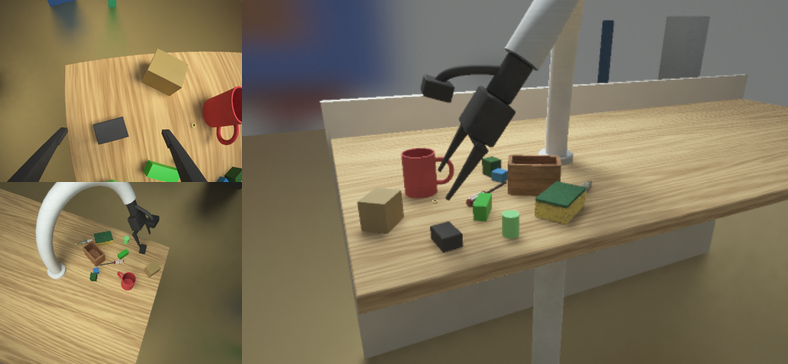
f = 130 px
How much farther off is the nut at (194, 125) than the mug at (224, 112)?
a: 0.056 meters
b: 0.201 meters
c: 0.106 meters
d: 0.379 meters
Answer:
a
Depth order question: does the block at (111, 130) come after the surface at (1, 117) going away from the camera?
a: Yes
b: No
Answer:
b
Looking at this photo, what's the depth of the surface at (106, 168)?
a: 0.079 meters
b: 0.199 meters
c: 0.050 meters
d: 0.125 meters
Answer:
b
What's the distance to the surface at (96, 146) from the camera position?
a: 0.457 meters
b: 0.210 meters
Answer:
b
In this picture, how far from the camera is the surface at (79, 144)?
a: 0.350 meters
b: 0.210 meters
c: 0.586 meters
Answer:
b
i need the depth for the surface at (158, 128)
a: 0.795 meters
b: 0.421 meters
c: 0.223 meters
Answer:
c
